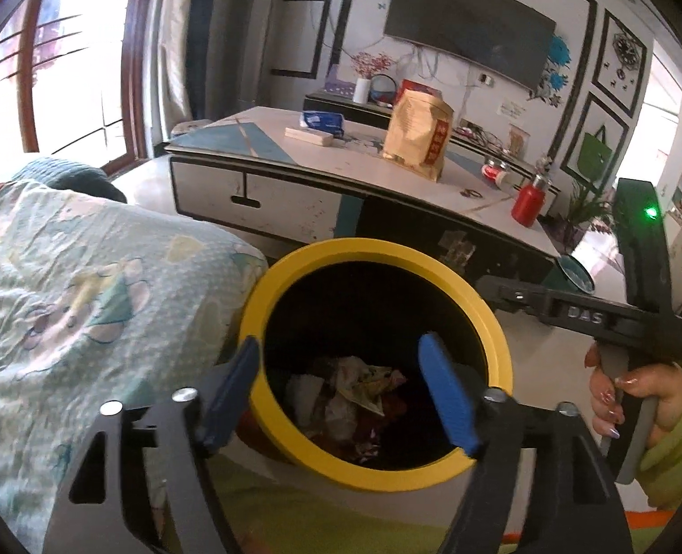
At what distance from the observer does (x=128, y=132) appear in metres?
1.314

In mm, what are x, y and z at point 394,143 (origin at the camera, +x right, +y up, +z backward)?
(165, 410, -770)

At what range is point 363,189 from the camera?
678mm

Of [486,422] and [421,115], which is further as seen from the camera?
[421,115]

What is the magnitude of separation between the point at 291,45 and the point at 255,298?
8.060 feet

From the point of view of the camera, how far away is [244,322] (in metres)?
0.217

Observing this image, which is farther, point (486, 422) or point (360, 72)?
point (360, 72)

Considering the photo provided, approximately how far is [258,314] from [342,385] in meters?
0.219

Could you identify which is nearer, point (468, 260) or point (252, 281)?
point (252, 281)

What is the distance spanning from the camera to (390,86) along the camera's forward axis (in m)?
1.739

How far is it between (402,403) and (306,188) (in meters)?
0.576

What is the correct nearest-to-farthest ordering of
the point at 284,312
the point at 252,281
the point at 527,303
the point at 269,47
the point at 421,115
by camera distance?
the point at 527,303
the point at 252,281
the point at 284,312
the point at 421,115
the point at 269,47

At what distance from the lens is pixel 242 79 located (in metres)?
1.663

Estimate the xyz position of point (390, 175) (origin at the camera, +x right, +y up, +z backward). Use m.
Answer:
(0.141, 0.288, -0.736)

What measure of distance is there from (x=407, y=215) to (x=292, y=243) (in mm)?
376

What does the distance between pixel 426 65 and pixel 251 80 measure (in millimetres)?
1363

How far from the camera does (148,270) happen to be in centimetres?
16.7

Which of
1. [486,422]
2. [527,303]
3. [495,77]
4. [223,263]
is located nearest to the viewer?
[486,422]

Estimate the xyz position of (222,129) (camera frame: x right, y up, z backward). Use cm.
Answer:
(-43.4, 54.0, -83.9)

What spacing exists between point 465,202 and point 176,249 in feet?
2.449

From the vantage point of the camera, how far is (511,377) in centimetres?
22.5

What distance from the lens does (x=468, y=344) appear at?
296mm

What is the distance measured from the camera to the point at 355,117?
1637mm
